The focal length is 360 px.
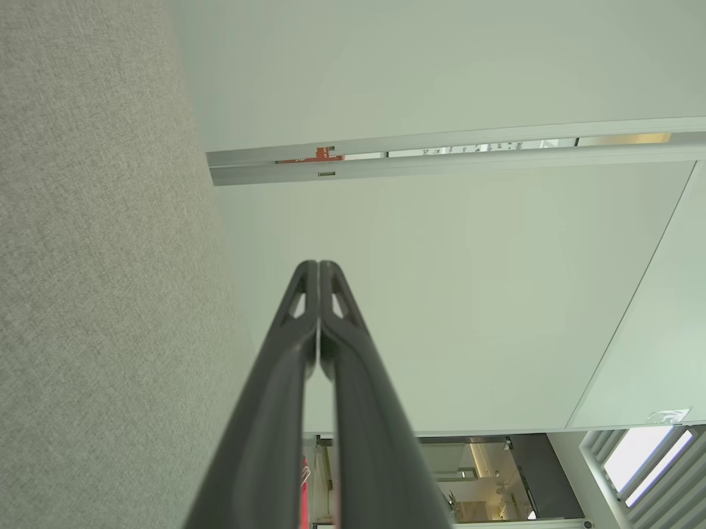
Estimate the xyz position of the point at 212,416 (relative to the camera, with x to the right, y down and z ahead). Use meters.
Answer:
(-0.138, 0.152, 0.344)

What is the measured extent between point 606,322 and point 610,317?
0.063 feet

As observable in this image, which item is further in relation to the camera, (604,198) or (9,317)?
(604,198)

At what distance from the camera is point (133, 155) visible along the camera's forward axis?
8.97 inches

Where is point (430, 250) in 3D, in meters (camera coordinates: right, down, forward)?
(0.177, -0.034, 0.855)

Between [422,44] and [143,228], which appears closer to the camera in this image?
[143,228]

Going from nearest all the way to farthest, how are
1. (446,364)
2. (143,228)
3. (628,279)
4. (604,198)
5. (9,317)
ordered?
(9,317) < (143,228) < (604,198) < (628,279) < (446,364)

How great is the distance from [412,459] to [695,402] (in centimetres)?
166.2

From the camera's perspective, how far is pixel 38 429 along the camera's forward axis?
149 millimetres

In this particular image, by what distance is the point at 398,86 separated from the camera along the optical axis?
652 mm

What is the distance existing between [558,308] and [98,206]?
1036mm

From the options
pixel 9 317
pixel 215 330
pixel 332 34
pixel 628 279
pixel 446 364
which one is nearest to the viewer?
pixel 9 317

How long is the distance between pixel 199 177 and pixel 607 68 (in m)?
0.722

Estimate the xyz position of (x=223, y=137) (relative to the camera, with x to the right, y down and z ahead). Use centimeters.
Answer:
(-25.6, -25.5, 68.1)

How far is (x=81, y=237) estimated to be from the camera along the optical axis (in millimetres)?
178

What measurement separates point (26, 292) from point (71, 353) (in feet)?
0.140

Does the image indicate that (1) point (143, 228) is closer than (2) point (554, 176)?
Yes

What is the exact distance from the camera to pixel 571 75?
2.162ft

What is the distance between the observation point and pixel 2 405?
132 millimetres

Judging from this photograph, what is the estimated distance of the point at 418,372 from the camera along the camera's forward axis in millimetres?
1098

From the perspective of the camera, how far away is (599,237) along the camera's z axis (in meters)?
0.859

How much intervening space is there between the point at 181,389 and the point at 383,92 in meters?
0.596

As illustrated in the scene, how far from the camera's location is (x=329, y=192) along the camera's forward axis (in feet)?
2.497
